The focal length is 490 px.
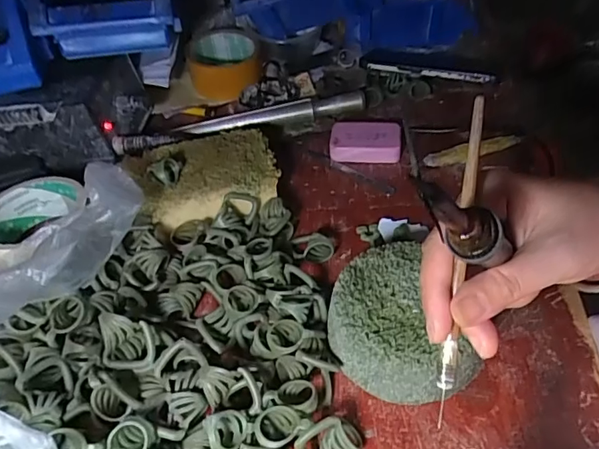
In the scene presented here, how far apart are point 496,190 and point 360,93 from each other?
0.34m

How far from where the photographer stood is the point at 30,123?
463mm

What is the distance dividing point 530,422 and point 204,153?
0.34 m

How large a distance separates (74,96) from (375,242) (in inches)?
11.71

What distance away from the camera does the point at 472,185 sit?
232mm

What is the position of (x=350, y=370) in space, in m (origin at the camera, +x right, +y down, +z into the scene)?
(0.034, 0.099, 0.329)

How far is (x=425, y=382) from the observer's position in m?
0.30

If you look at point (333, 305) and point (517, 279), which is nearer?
point (517, 279)

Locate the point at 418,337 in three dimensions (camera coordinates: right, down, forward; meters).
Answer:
(0.075, 0.071, 0.304)

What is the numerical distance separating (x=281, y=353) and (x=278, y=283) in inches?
2.38

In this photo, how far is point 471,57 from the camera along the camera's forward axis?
2.198 feet

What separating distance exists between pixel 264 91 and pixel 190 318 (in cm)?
31.4

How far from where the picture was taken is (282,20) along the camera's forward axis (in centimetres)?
56.4

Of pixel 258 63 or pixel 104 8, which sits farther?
pixel 258 63

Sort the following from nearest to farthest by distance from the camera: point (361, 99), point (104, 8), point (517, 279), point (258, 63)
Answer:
point (517, 279)
point (104, 8)
point (361, 99)
point (258, 63)

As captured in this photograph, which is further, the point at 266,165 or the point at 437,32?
the point at 437,32

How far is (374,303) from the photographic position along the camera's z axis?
0.32m

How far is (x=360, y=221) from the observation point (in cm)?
44.5

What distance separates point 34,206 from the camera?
1.515ft

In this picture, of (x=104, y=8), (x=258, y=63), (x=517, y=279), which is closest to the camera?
(x=517, y=279)

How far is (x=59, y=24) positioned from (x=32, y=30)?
2.2 centimetres

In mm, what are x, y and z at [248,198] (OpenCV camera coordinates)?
(-43, -22, 427)

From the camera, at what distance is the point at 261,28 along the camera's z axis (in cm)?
57.9
